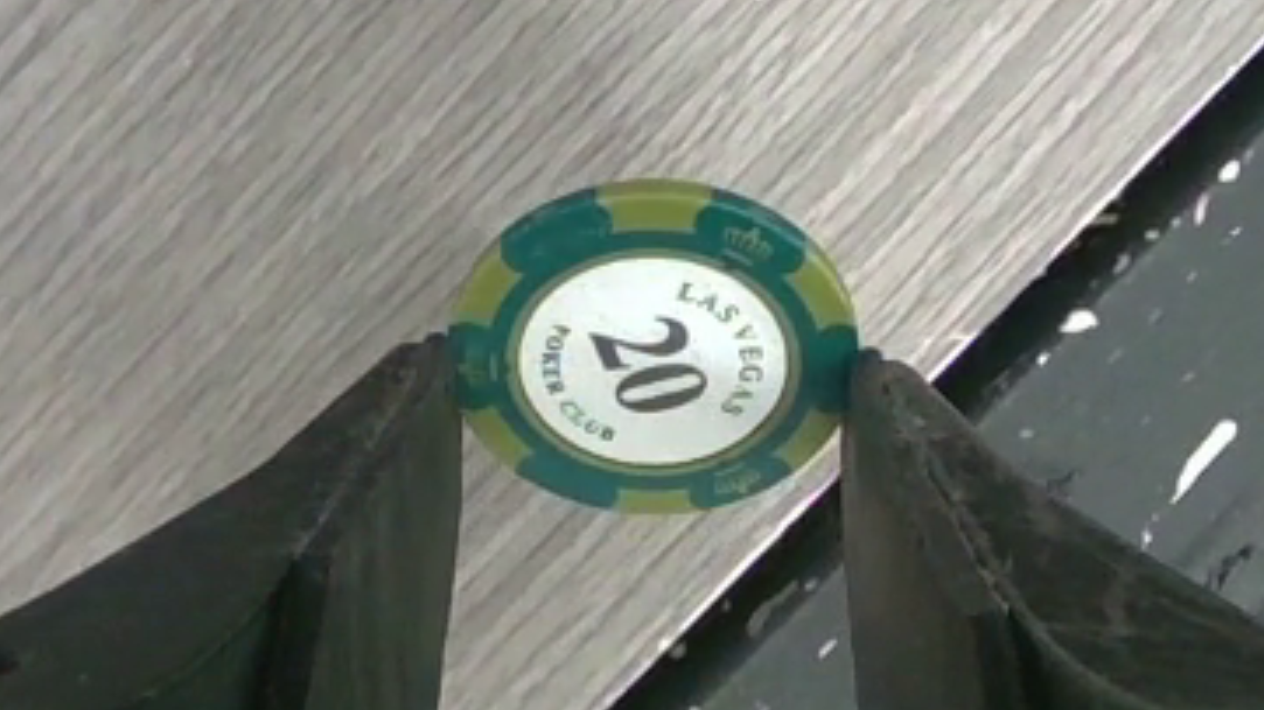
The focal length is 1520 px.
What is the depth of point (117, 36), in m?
0.20
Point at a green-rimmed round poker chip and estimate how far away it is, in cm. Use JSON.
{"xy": [653, 323], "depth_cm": 14.3}
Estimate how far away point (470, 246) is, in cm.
20.8
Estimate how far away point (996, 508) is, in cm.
10.1
